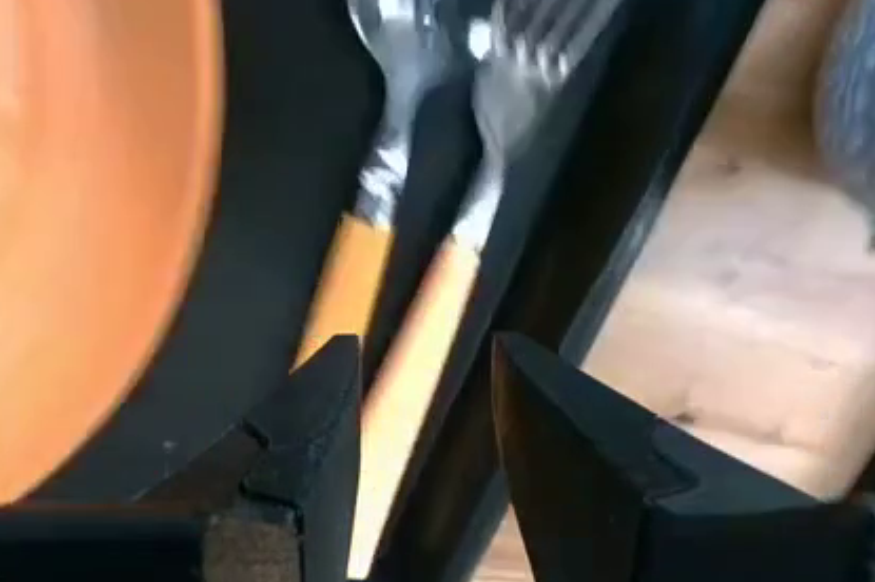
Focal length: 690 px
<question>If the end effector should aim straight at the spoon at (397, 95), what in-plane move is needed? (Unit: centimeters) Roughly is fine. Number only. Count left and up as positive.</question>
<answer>(+0, +3)</answer>
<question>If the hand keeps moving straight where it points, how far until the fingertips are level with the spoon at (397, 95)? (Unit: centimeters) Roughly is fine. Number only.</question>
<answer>8</answer>
